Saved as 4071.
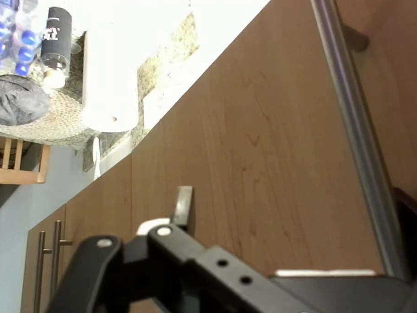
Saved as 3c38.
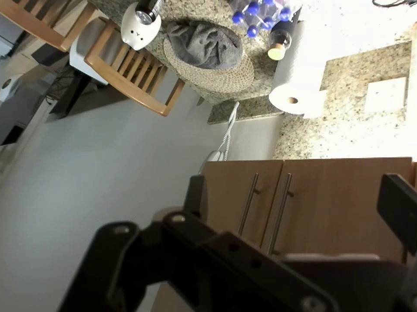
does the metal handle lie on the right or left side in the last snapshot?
right
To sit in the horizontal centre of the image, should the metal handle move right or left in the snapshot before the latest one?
right
